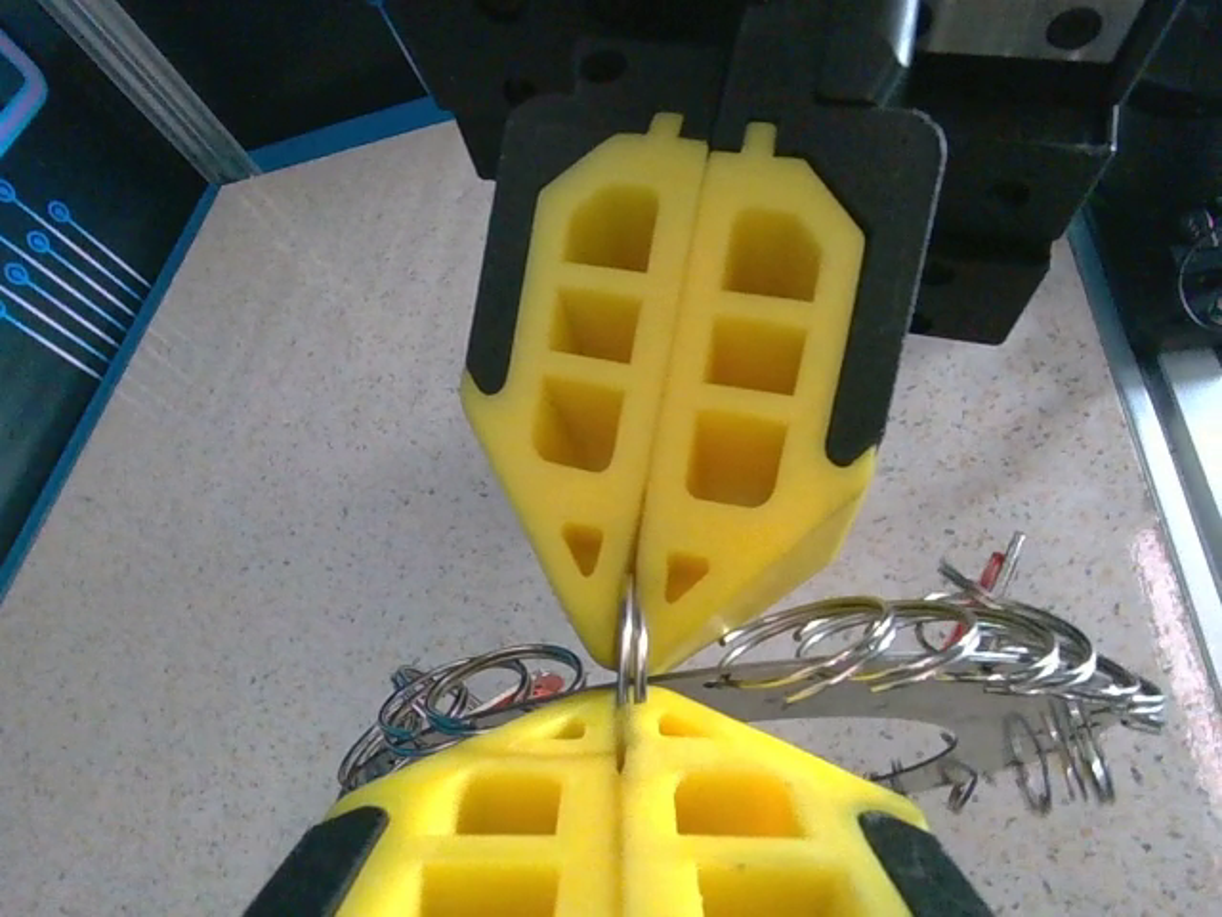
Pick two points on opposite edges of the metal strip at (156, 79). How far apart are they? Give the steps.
Physical size ≈ 5.2 cm
Endpoints: (132, 102), (171, 65)
Size in pixels = sqrt((171 - 132)^2 + (102 - 65)^2) = 54 px
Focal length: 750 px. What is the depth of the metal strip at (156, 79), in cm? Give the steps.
Distance from the camera = focal length * physical size / size in pixels = 750 * 5.2 / 54 = 72.2 cm
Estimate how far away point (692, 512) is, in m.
0.085
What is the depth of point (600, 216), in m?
0.091
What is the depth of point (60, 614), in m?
0.498
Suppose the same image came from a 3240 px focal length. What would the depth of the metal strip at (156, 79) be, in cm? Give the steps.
Distance from the camera = focal length * physical size / size in pixels = 3240 * 5.2 / 54 = 312.0 cm
